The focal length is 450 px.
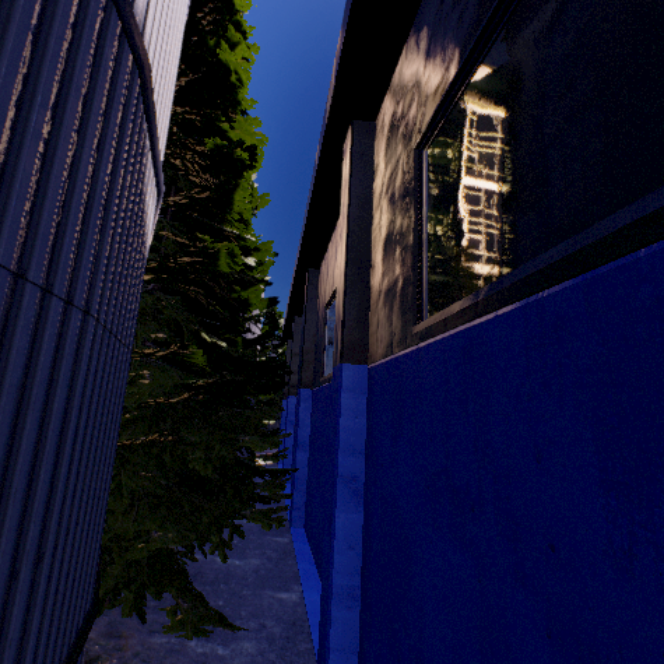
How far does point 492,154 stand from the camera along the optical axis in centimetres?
414

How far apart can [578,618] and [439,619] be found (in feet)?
6.96

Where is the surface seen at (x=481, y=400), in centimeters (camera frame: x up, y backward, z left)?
(-54, -382, -119)

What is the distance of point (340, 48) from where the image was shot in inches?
290

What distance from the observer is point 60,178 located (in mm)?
1483

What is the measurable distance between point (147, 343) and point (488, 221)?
8.31 m

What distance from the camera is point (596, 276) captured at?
258cm

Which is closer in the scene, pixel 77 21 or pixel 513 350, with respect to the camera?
pixel 77 21

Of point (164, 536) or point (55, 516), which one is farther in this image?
point (164, 536)

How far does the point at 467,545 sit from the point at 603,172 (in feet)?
9.77

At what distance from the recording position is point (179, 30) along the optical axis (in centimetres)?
351

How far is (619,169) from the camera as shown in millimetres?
2615

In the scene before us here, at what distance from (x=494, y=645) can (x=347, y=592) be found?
457 cm

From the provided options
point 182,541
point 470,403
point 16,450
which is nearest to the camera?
point 16,450

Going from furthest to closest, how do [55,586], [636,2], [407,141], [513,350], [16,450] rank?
[407,141]
[513,350]
[636,2]
[55,586]
[16,450]

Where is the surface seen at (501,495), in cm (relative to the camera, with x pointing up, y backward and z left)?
(-116, -345, -119)

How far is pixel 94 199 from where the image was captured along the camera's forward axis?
179 cm

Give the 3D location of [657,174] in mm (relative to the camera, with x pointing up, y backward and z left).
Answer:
(807, -2366, -1627)

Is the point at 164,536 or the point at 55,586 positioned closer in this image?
the point at 55,586

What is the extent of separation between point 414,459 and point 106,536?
552 cm

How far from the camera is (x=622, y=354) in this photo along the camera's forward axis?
2379mm

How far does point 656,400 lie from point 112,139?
2.73 m

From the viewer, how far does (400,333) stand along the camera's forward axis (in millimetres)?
6243
